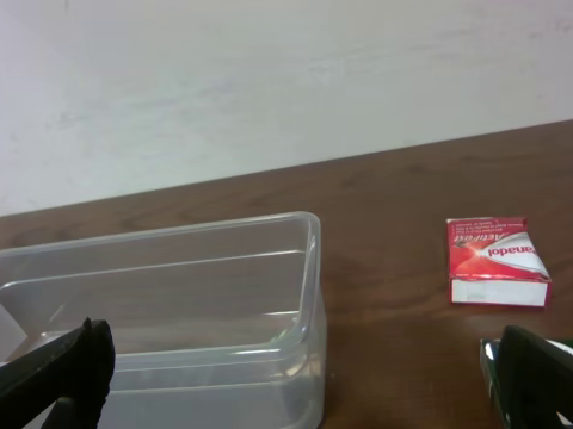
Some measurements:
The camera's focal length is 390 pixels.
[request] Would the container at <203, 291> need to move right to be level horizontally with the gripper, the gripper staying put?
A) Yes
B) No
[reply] A
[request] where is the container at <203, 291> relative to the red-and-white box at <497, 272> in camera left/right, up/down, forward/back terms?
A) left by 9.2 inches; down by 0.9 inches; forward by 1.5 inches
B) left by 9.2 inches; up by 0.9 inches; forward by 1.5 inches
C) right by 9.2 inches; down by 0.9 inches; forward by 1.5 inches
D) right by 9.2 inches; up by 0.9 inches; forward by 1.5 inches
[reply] A
